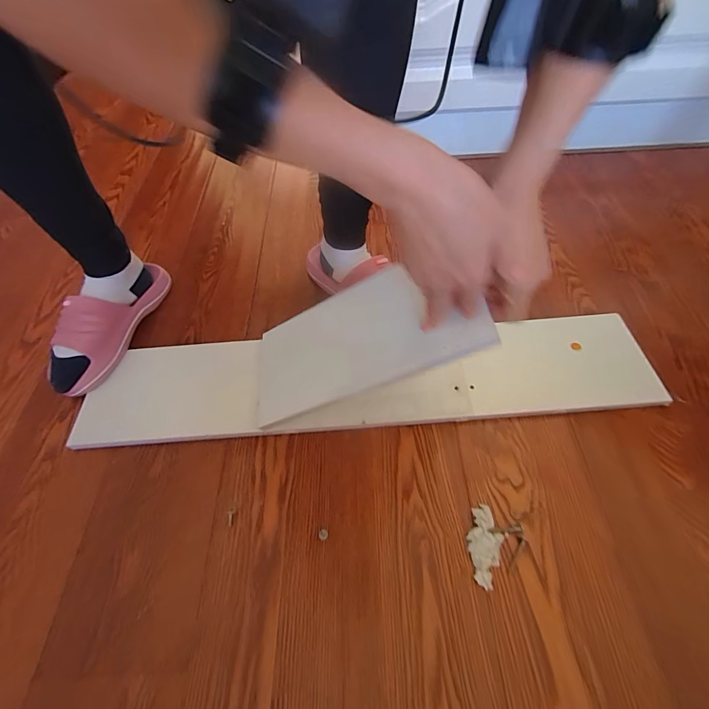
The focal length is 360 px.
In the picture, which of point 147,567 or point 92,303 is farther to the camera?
point 92,303

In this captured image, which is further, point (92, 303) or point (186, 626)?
point (92, 303)

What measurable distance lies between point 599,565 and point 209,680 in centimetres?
40.6

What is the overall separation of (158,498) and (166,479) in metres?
0.02

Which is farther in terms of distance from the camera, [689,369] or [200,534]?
[689,369]

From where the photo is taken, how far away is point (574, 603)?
1.174 feet

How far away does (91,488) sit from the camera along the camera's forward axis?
433 mm

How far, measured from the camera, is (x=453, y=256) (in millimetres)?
241

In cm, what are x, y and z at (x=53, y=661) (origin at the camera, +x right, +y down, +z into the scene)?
(-29.0, 29.6, 34.3)

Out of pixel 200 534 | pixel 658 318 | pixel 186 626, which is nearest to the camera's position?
pixel 186 626

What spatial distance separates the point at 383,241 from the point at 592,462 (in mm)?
467

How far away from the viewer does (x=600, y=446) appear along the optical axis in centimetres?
44.2

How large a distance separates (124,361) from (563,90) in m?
0.57

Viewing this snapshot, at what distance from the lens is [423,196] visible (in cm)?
21.5

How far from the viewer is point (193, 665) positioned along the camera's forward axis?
34.1 cm

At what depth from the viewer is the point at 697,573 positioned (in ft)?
1.22

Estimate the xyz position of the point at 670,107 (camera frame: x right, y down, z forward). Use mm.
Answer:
(665, -520, 748)

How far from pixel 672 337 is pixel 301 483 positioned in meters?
0.56

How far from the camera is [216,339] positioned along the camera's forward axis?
0.54 metres

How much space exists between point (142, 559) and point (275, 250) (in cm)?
49.7

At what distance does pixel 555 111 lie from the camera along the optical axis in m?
0.23

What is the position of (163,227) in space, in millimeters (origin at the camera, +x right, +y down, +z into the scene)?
(-374, -250, 699)

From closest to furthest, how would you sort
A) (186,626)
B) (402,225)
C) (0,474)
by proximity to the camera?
1. (402,225)
2. (186,626)
3. (0,474)
